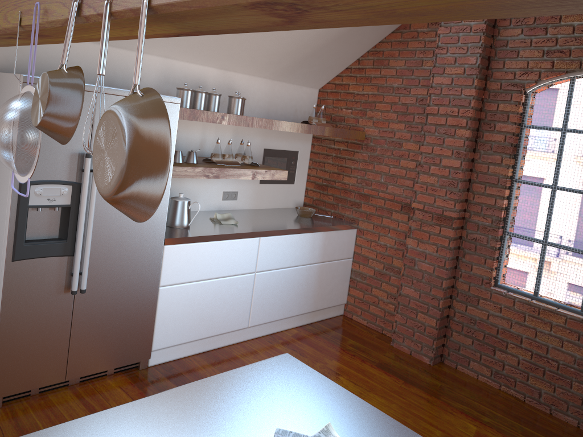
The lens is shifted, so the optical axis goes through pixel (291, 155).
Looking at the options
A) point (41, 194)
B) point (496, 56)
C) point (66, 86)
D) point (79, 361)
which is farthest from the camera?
point (496, 56)

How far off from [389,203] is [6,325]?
2954mm

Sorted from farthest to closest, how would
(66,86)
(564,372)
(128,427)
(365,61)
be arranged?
1. (365,61)
2. (564,372)
3. (128,427)
4. (66,86)

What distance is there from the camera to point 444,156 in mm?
3871

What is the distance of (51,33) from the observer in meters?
1.51

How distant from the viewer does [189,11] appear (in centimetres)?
87

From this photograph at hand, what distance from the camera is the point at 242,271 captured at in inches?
146

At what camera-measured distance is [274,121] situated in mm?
3788

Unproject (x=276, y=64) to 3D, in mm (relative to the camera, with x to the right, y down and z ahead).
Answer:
(-126, -796, 4356)

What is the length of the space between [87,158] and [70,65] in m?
0.95

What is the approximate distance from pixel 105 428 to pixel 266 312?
276cm

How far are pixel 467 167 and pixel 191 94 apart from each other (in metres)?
2.12

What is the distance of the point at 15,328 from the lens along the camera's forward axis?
265cm

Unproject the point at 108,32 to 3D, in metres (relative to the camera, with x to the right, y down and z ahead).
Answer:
(-0.39, -0.26, 1.07)

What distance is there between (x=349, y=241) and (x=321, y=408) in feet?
10.3

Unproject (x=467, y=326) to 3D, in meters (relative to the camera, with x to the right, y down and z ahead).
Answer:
(1.34, 1.30, 3.81)

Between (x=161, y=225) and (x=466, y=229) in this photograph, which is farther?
(x=466, y=229)

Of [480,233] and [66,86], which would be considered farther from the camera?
[480,233]

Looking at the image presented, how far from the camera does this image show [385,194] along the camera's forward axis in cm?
439

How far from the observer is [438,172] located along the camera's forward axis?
3.89m

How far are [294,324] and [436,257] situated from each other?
4.30ft

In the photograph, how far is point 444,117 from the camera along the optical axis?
3881 mm

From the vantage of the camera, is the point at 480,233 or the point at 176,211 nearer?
the point at 176,211
